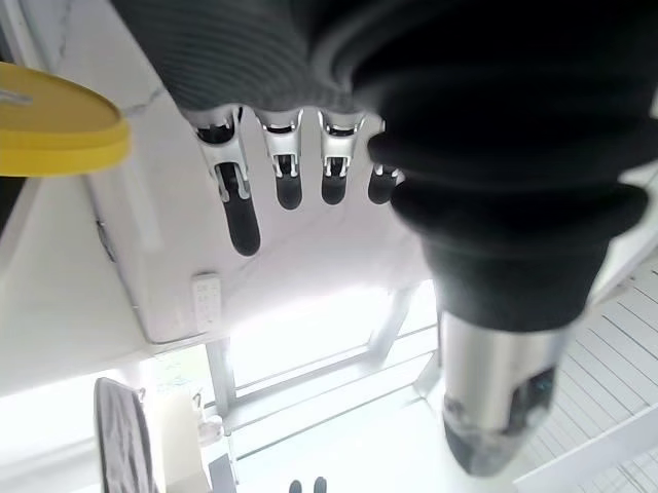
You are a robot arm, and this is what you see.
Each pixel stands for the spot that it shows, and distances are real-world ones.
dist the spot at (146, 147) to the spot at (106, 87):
11 centimeters
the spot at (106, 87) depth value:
53 centimeters
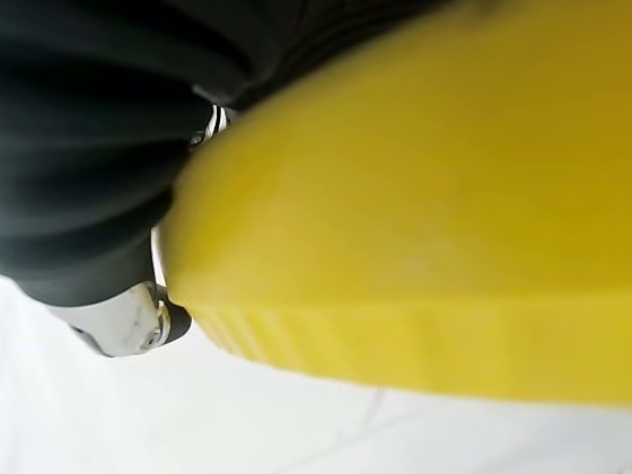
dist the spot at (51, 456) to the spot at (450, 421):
70 centimeters
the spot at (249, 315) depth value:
6 centimeters
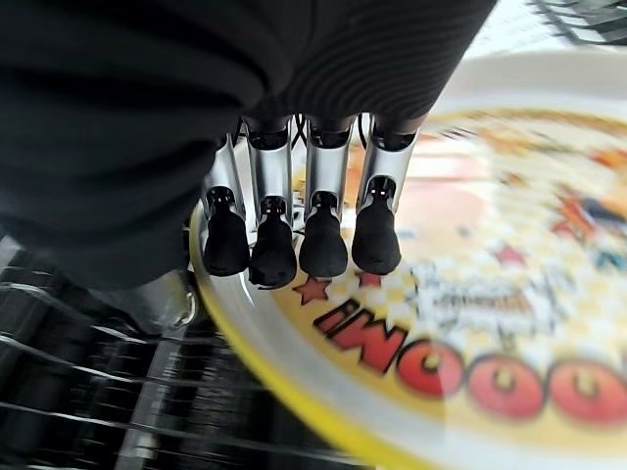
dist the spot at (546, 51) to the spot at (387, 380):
22 centimeters
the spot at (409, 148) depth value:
11 centimeters
